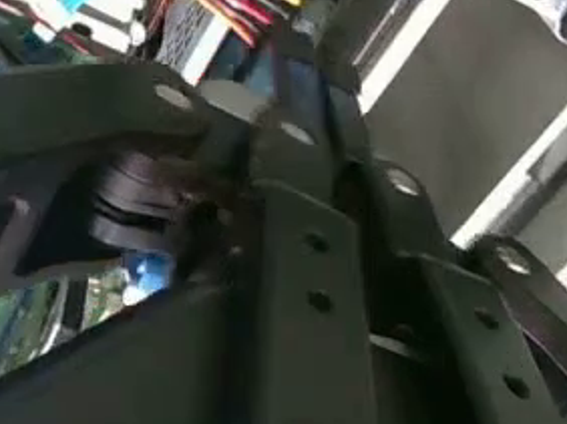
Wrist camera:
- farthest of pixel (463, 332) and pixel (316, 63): pixel (316, 63)
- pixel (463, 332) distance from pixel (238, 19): 4.0 in
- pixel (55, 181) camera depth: 3.7 in
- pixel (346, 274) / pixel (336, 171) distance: 1.8 in
